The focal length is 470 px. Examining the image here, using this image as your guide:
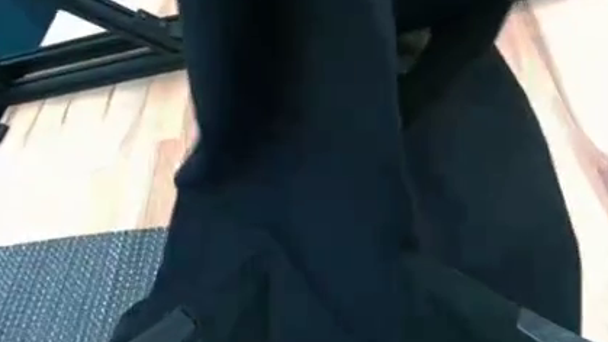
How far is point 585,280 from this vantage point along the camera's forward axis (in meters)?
0.271

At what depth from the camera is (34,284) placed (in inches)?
13.97

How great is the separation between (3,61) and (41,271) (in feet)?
0.969

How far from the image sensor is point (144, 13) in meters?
0.458

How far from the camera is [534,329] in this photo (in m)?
0.068

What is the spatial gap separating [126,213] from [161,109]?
4.72 inches

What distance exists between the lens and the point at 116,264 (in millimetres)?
349

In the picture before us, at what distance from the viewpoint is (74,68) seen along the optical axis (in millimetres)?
507

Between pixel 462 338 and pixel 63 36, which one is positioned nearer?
pixel 462 338

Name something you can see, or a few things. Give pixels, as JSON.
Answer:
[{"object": "napkin", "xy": [327, 139]}]

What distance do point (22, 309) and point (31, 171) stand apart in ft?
0.497

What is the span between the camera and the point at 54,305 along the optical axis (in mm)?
339

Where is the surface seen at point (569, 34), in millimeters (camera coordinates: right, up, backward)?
(217, 112, -396)

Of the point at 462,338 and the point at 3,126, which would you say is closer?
the point at 462,338

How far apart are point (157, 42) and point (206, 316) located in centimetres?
43.9

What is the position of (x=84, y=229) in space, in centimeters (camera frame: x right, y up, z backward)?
(-18.0, -4.8, -37.9)

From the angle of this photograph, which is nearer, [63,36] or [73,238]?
[73,238]

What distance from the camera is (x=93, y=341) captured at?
313 mm
